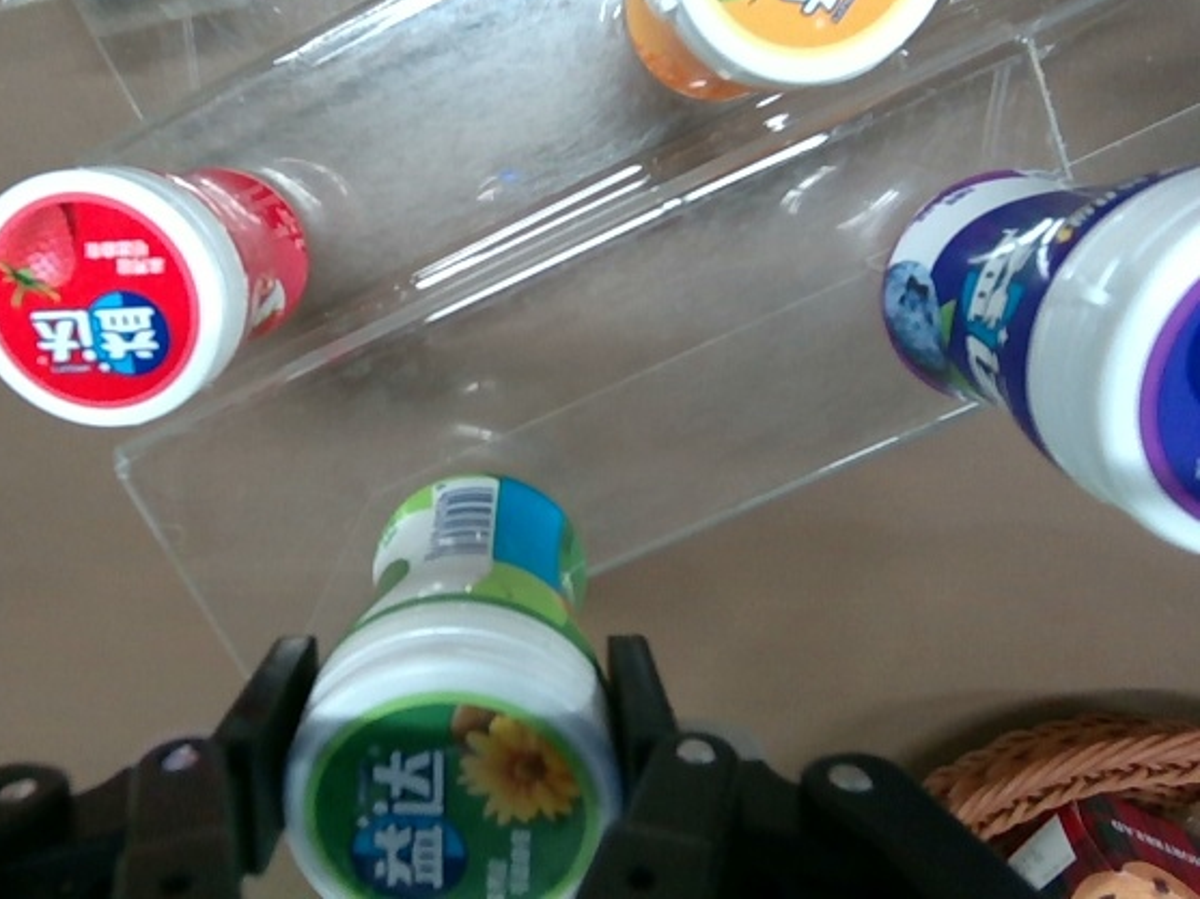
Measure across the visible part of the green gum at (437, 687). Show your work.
Actual size ≈ 4.4 cm
Edges: (317, 687), (602, 687)
Apparent size = 602 - 317 = 285 px
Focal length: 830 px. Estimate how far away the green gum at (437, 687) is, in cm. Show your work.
Depth = focal length * actual size / apparent size = 830 * 4.4 / 285 = 12.8 cm
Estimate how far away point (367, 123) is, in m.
0.32
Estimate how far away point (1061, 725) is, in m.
0.38
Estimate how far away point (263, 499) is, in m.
0.21
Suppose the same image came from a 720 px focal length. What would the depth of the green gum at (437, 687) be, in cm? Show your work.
Depth = focal length * actual size / apparent size = 720 * 4.4 / 285 = 11.1 cm
